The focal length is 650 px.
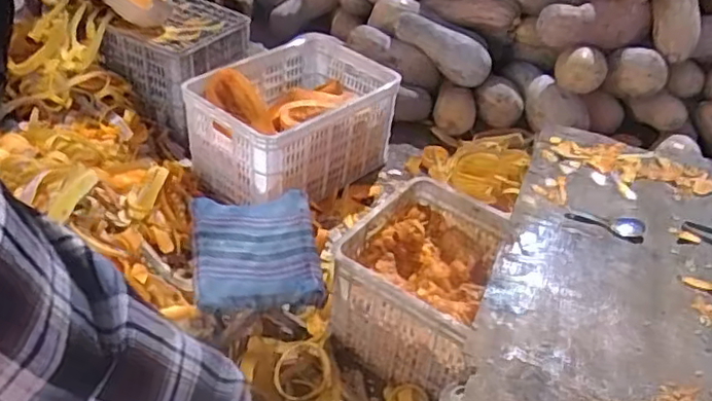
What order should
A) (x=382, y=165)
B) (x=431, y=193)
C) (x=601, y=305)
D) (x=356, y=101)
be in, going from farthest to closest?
(x=382, y=165)
(x=356, y=101)
(x=431, y=193)
(x=601, y=305)

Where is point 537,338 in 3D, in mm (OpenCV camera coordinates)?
(314, 239, 1128)

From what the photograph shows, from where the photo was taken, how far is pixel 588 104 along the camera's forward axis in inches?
89.27

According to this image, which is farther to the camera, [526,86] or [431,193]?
[526,86]

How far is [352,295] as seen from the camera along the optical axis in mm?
1325

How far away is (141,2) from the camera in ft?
5.908

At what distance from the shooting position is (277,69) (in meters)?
1.952

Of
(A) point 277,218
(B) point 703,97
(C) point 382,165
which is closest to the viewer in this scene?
(A) point 277,218

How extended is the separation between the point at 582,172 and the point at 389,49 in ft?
2.784

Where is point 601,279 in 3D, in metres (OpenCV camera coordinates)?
(0.472, 0.152, 1.256)

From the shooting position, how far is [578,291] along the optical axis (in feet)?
4.025

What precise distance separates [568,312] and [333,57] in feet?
3.662

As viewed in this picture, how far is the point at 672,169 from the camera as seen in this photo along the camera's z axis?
5.220 feet

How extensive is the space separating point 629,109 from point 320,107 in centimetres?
113.8

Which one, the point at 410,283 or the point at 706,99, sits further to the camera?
the point at 706,99

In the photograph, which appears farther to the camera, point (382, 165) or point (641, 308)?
point (382, 165)

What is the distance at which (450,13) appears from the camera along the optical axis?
2323 mm

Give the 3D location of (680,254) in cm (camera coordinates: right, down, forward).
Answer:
(67.2, 11.2, 135.0)

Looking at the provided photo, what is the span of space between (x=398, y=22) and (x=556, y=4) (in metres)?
0.513

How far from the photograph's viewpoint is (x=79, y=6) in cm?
189.2

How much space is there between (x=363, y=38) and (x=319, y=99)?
468mm

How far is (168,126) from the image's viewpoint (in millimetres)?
1913

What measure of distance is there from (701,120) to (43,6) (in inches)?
83.57
